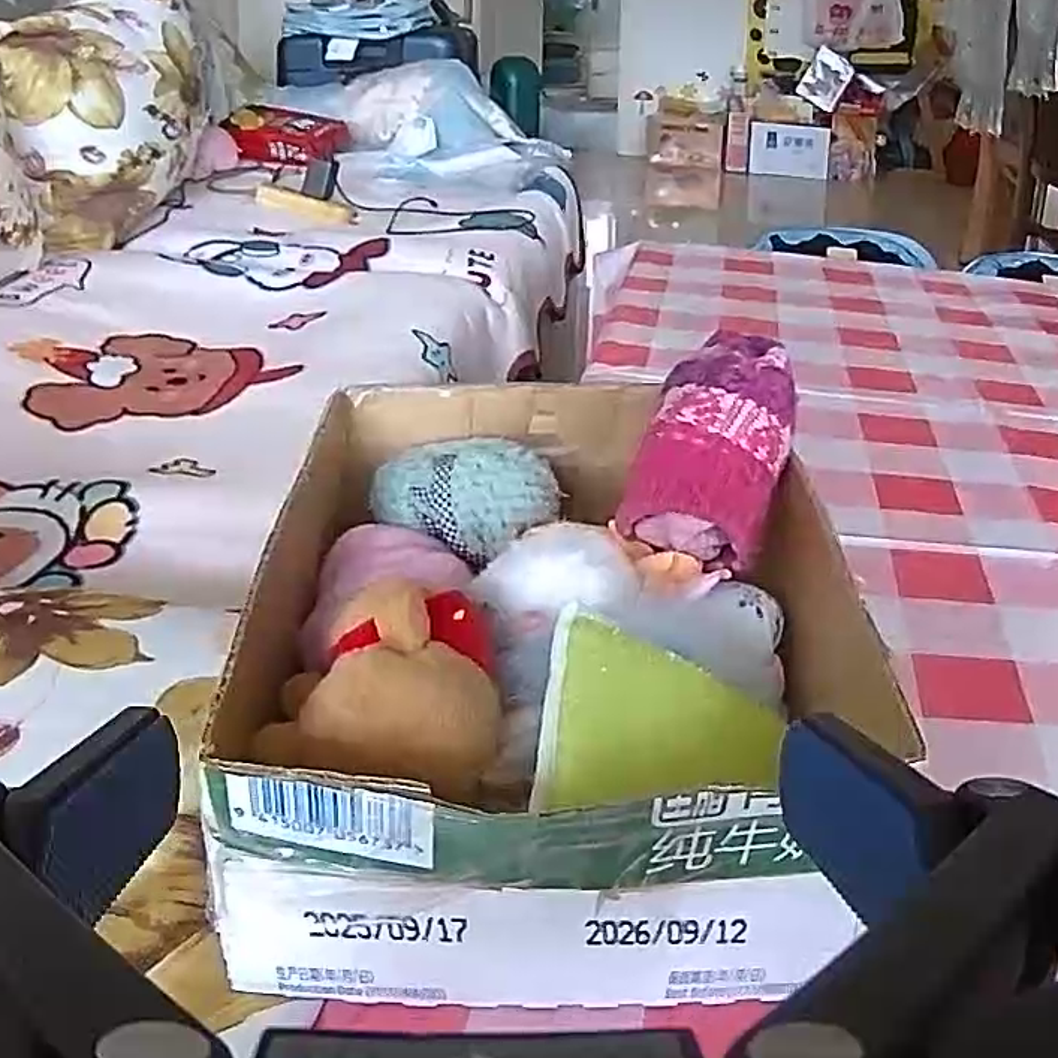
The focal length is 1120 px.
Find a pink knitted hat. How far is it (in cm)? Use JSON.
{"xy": [720, 446], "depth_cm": 42.4}
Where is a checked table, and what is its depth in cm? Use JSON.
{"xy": [1042, 469], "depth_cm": 68.8}
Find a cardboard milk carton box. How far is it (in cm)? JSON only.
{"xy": [518, 903], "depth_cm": 29.2}
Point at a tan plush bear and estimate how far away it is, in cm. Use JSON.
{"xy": [398, 693], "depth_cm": 32.1}
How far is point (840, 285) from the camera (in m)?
1.086
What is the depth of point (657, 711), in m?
0.342
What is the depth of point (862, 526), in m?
0.618
